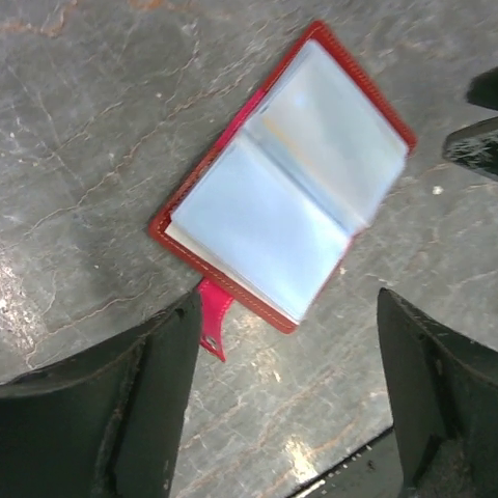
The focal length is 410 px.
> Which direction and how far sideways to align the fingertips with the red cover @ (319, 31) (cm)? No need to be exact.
2 cm to the right.
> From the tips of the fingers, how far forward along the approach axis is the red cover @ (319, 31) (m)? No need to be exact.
0.17 m.
